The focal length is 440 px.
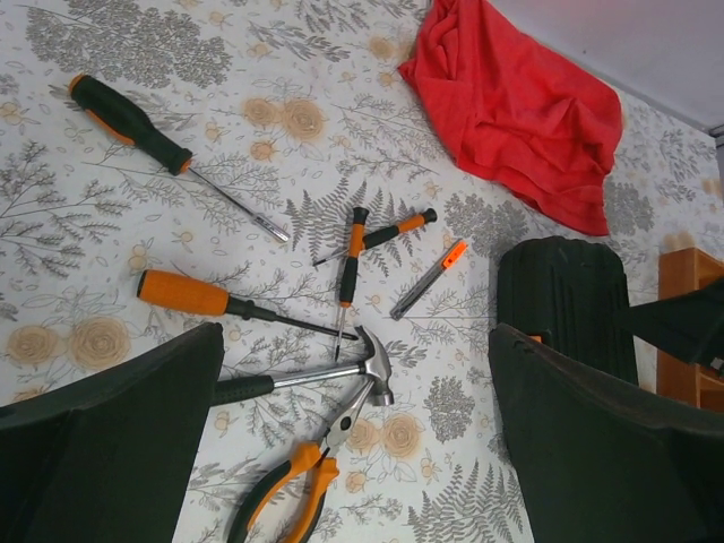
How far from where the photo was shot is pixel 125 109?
32.9cm

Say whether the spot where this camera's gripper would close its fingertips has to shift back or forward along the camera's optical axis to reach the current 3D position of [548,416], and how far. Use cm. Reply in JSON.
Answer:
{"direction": "back", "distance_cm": 4.7}

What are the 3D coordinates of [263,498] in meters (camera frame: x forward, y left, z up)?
(0.326, 0.076, -0.165)

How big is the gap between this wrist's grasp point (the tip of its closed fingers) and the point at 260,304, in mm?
238

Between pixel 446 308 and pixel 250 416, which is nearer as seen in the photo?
pixel 250 416

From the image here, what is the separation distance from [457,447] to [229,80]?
16.03 inches

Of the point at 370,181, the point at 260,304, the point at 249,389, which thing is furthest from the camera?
the point at 370,181

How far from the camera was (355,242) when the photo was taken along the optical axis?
40.4cm

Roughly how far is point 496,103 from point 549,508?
0.481 m

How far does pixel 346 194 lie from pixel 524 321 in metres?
0.215

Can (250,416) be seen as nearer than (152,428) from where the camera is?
No

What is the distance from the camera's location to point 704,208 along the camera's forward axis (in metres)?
0.706

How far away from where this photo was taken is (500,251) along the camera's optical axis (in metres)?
0.498

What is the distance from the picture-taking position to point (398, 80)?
1.593 feet

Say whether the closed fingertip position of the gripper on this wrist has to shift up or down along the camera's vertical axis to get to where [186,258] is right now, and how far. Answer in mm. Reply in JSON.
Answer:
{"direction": "up", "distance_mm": 34}

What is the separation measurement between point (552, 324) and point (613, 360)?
3.50 inches

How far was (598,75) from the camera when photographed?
0.659 metres

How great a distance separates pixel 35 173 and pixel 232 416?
234 millimetres

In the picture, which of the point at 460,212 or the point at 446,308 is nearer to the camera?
the point at 446,308

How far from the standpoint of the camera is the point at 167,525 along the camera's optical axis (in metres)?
0.108

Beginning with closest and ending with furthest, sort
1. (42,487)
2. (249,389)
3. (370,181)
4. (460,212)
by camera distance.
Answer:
(42,487), (249,389), (370,181), (460,212)

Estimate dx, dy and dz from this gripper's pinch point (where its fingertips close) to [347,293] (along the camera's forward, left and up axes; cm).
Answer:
(24.3, 1.2, 0.4)

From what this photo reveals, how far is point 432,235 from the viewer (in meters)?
0.462

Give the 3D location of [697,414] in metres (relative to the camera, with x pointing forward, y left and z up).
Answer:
(0.075, -0.057, -0.024)

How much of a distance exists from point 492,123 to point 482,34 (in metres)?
0.109

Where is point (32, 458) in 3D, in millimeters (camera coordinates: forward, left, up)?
(64, 49, -27)

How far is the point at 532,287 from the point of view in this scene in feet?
1.424
